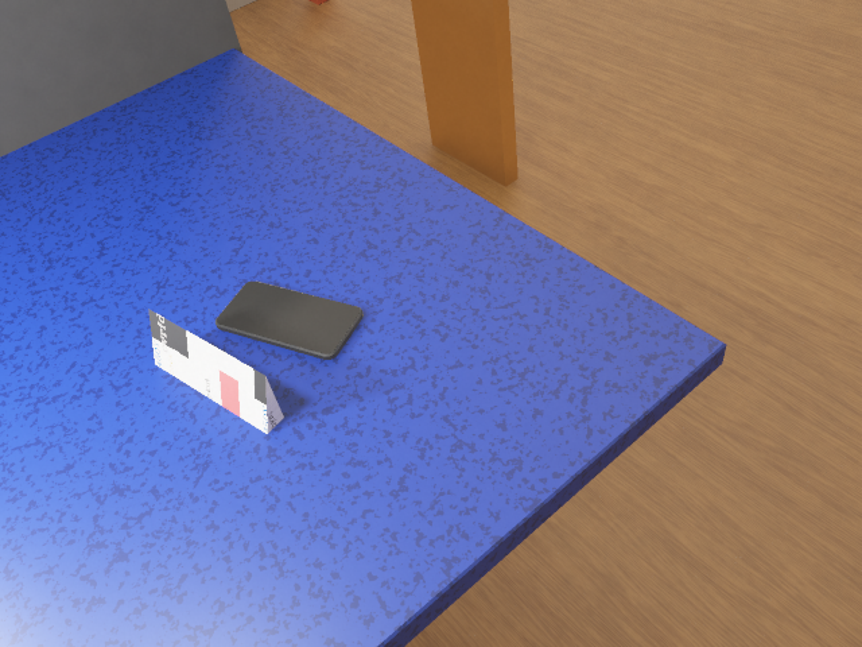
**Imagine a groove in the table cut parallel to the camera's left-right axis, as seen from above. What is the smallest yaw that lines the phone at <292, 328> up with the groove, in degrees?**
approx. 25°

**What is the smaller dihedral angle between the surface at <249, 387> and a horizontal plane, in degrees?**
approx. 70°

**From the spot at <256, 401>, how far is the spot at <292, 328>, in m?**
approx. 0.106 metres

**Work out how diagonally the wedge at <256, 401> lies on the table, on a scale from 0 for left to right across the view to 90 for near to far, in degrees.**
approx. 37°

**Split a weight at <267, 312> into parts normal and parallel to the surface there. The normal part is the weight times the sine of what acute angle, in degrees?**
approx. 90°

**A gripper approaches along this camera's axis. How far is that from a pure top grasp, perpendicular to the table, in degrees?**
approx. 44°

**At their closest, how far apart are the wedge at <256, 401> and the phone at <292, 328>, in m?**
approx. 0.044 metres

